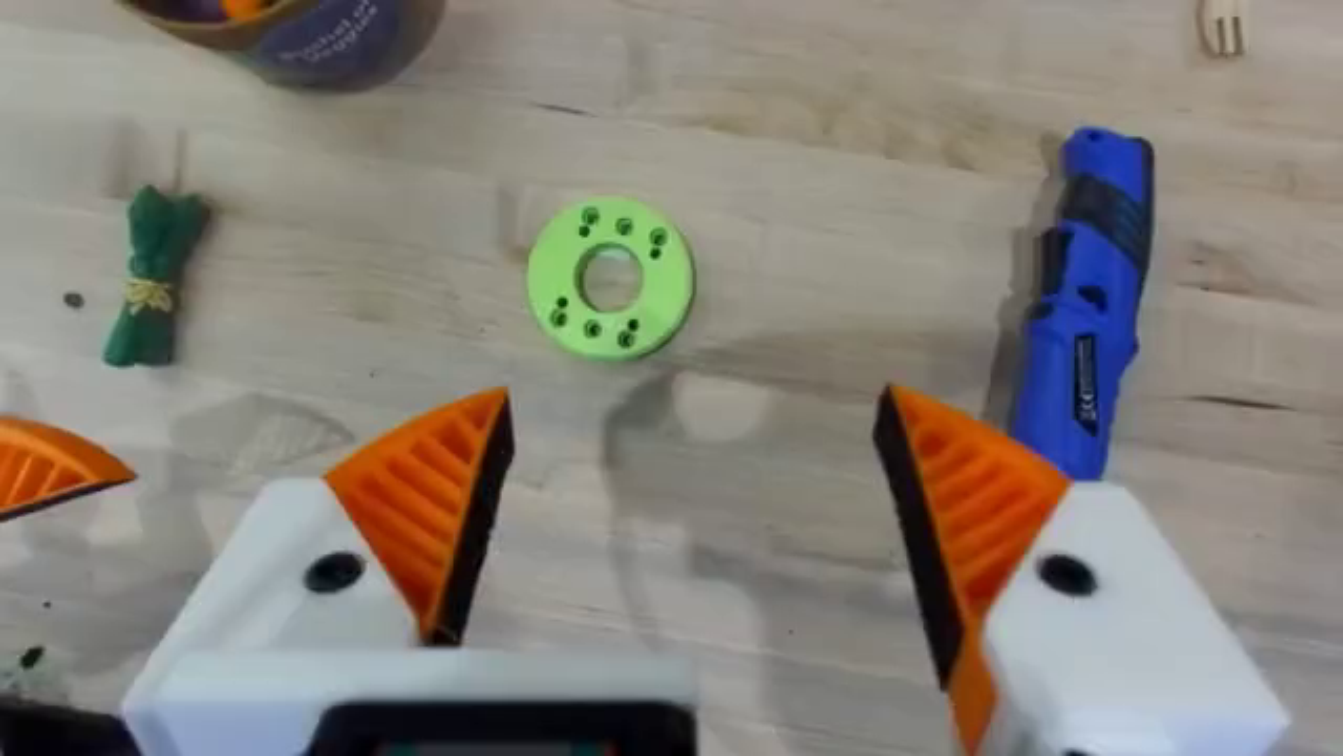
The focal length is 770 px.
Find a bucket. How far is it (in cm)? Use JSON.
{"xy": [315, 43], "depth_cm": 37.6}
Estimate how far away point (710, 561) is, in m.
0.425
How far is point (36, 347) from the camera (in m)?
0.439
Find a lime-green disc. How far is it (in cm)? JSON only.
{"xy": [609, 221], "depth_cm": 41.0}
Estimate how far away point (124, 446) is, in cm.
43.7
